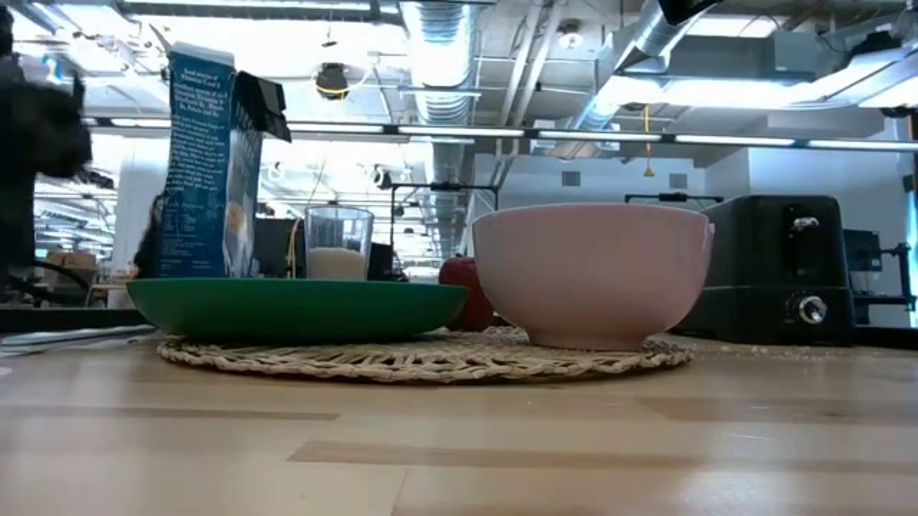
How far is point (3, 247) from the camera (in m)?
0.292
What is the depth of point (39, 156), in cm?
30.7
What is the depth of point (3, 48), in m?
0.523
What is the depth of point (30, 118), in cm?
27.0
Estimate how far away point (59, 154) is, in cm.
35.4
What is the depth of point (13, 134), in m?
0.286
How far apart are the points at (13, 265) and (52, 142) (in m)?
0.102
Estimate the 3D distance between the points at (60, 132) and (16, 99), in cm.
4.6
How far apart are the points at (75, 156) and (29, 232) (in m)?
0.085
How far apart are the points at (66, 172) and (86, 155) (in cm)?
3.1
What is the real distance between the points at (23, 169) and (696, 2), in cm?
42.7
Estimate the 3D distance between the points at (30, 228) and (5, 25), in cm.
37.0
